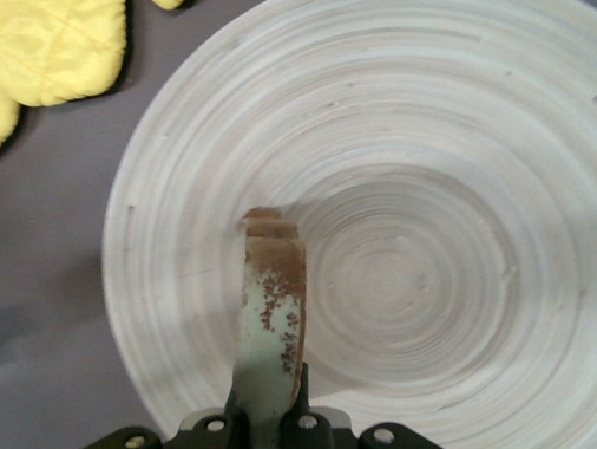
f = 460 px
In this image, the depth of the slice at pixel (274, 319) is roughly 12.0 cm.
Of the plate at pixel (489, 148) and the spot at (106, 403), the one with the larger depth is the spot at (106, 403).
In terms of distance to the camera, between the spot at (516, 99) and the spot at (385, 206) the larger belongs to the spot at (385, 206).
